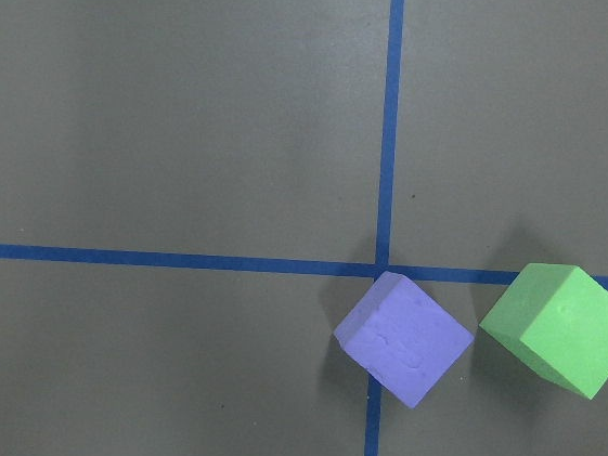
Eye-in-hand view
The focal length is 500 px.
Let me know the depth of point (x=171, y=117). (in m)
Roughly 0.364 metres.

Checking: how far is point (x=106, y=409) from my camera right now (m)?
Roughly 0.355 metres.

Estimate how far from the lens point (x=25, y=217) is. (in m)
Roughly 0.356 metres.

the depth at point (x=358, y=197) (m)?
Roughly 0.370 metres.

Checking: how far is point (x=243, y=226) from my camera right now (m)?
Roughly 0.364 metres.

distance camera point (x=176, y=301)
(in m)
Roughly 0.360 metres.

